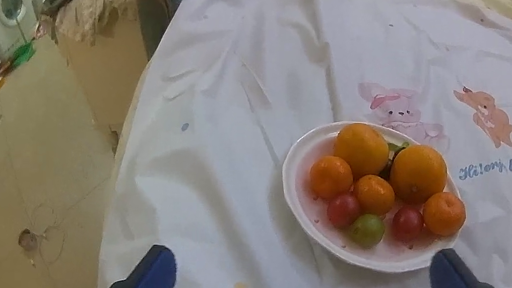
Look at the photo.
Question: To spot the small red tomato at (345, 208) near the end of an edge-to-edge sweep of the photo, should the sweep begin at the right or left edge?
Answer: left

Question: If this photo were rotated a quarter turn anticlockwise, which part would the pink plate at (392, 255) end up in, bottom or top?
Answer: top

